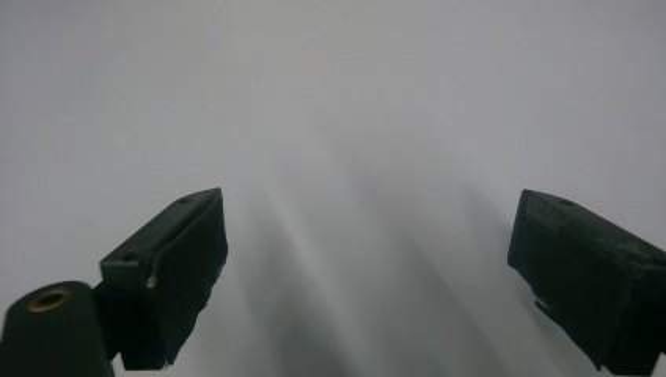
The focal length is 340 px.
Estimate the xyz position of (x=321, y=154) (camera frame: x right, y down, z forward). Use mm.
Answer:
(-5, -15, 152)

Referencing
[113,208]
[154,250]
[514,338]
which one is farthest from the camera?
[113,208]

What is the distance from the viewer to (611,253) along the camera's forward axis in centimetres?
6.4

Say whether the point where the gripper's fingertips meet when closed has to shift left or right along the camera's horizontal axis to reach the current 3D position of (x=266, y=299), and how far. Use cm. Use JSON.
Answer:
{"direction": "left", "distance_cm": 3.2}

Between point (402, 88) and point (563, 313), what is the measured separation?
0.407 feet

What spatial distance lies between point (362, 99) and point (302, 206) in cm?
6.4

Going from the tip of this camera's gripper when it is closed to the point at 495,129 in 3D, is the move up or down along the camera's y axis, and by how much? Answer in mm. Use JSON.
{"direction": "up", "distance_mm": 33}

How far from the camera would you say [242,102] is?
0.170 metres

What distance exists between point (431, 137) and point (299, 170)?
6.2 cm

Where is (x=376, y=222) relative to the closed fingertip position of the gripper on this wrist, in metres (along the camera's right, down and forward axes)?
(0.008, 0.007, 0.023)

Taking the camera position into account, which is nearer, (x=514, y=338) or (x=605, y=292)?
(x=605, y=292)

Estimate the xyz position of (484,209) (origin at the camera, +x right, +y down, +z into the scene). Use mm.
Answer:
(61, 9, 136)

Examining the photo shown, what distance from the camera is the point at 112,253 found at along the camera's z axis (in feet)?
0.204

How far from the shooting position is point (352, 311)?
4.68 inches

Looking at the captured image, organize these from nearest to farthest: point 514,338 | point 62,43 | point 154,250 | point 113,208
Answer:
point 154,250
point 514,338
point 113,208
point 62,43

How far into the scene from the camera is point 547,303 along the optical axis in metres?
0.081

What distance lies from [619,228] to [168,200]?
0.148 m

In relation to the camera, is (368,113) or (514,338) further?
(368,113)

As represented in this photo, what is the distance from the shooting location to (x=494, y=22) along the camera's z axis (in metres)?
0.195

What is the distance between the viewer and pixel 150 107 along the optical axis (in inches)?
6.71

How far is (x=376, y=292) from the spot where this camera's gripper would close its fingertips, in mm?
33

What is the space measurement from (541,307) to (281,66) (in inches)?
6.25

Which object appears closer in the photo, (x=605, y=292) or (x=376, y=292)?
(x=605, y=292)

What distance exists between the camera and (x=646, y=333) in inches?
2.41

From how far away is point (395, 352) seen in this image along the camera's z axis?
11.2cm

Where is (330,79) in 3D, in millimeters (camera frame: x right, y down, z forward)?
(-1, -56, 176)

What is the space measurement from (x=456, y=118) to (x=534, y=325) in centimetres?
9.2
